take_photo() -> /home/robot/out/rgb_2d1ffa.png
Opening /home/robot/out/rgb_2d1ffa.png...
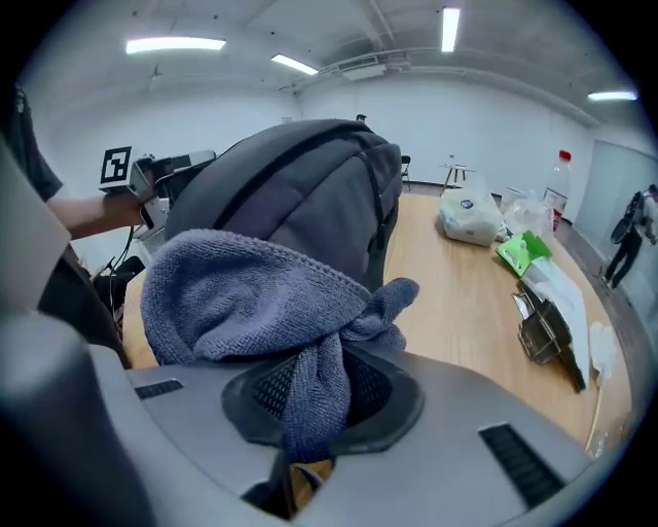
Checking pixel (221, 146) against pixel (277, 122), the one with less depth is pixel (221, 146).
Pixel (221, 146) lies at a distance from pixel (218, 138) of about 0.19 metres.
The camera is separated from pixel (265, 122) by 3.01 metres.
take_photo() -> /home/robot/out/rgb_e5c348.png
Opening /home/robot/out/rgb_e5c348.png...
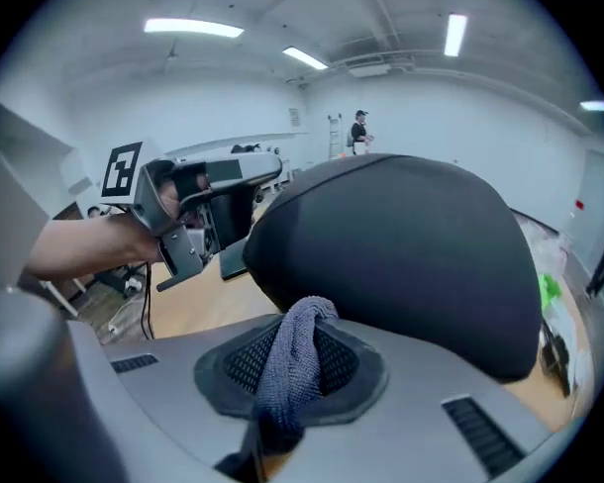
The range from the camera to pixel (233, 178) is 0.13 metres.
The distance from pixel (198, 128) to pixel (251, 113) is 1.34 metres.
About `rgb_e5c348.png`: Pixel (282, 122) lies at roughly 3.52 metres from the camera.
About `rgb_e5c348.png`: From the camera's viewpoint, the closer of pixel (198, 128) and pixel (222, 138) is pixel (198, 128).
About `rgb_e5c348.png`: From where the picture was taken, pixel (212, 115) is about 2.19 metres away.
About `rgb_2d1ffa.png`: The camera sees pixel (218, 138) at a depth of 2.29 metres.
